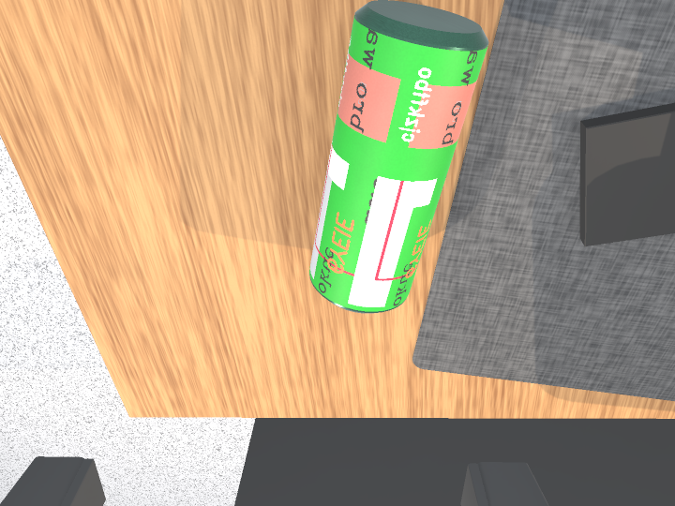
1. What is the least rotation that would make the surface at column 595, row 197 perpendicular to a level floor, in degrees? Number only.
90
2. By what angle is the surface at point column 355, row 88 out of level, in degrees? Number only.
53
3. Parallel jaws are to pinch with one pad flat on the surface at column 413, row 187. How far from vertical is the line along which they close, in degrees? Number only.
23
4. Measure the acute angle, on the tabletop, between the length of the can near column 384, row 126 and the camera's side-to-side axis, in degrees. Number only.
80
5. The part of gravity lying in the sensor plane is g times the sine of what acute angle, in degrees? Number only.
35
